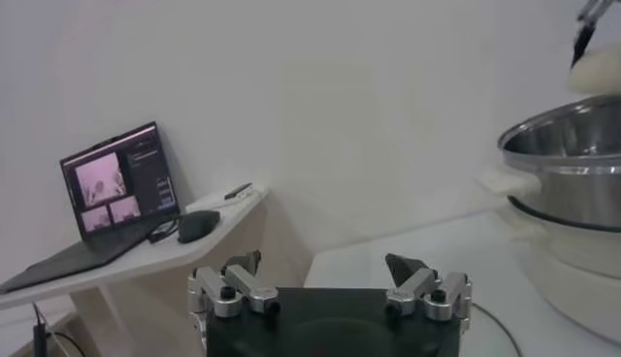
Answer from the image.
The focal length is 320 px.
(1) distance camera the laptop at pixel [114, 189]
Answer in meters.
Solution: about 0.885 meters
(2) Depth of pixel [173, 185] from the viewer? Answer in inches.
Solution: about 33.2 inches
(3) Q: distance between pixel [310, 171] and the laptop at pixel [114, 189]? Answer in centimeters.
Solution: about 55.7 centimeters
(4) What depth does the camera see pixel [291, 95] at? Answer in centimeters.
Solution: about 74.6 centimeters
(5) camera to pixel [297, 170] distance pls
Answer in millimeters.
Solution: about 790 millimeters
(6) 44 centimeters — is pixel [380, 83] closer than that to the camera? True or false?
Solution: false
